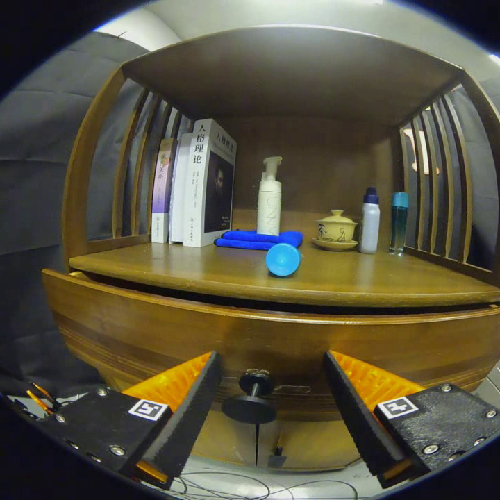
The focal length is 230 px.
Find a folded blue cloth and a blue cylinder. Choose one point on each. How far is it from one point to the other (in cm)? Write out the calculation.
Folded blue cloth: at (251, 239), depth ≈ 37.9 cm
Blue cylinder: at (283, 259), depth ≈ 20.4 cm
Difference across the image ≈ 5.8 cm
Depth difference = 37.9 − 20.4 = 17.5 cm
Distance = √(difference across the image² + depth difference²) = √(5.8² + 17.5²) = 18.4 cm
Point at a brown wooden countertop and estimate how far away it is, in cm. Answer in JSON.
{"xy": [376, 281], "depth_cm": 20.7}
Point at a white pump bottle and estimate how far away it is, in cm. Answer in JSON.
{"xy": [269, 198], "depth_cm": 40.9}
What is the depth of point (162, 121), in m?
0.34
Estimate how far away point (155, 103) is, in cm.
29.9
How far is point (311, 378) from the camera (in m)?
0.14
